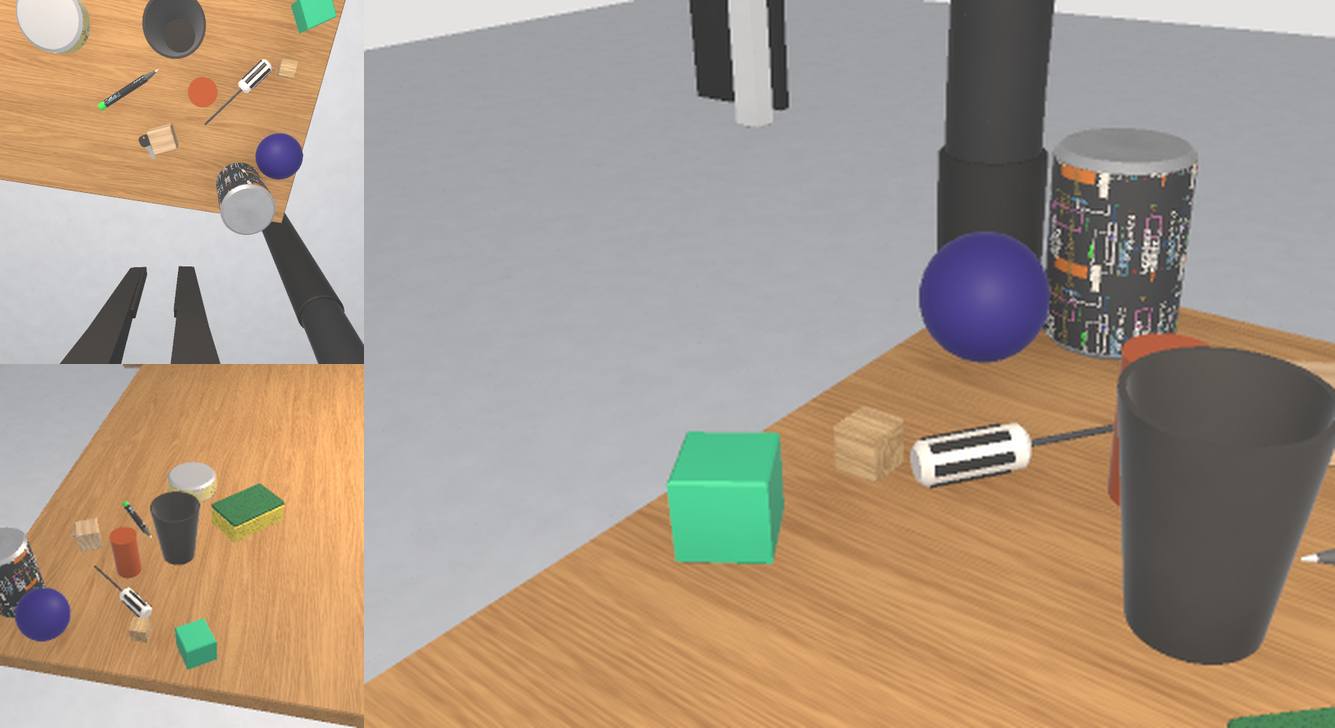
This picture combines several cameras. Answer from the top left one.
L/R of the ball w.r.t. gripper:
right
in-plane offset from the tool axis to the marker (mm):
92 to the left, 65 up
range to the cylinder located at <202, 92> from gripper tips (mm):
284
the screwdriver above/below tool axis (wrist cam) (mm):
78 up
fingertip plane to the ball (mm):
275
